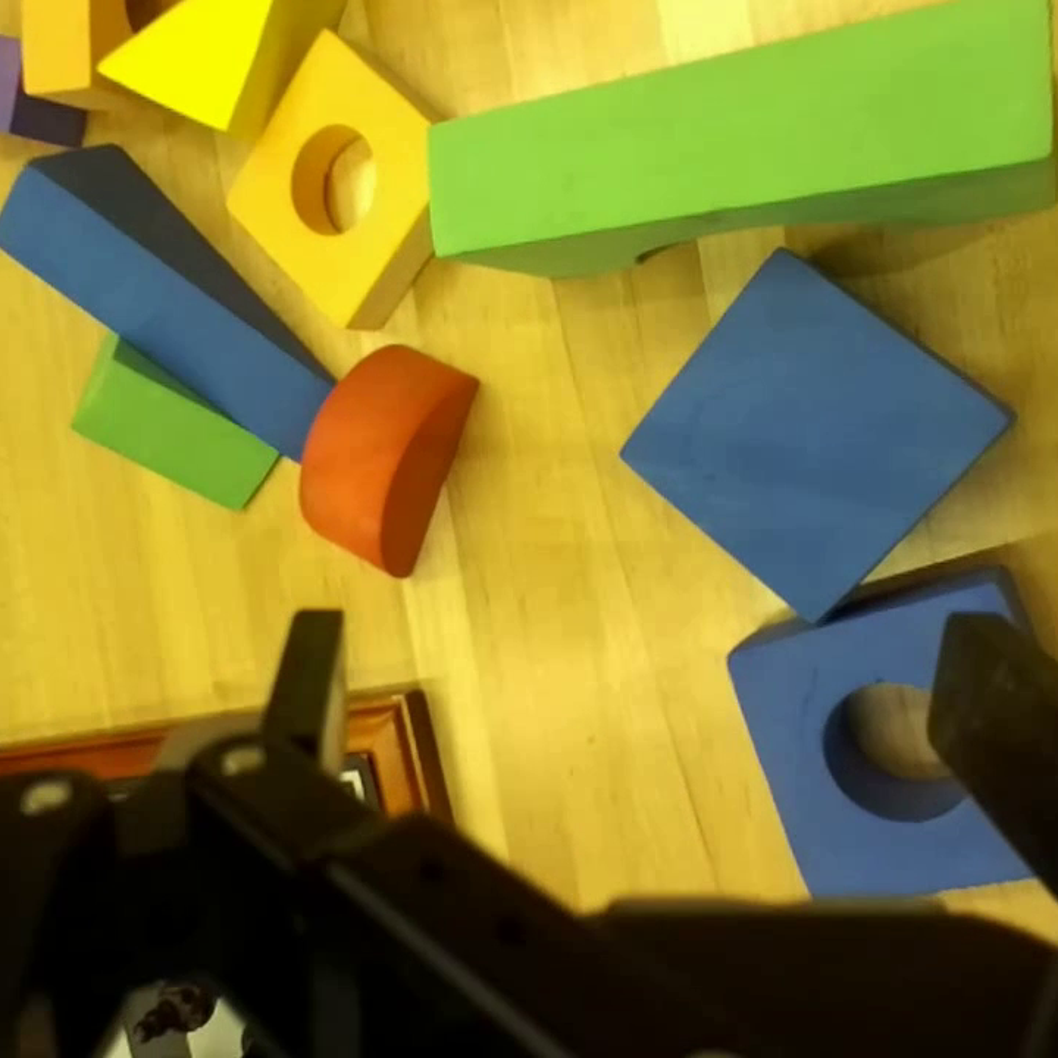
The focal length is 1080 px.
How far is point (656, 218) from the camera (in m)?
0.264
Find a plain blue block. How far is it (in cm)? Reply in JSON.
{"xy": [813, 431], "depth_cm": 29.6}
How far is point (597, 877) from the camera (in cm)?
38.2
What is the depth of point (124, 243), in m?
0.389
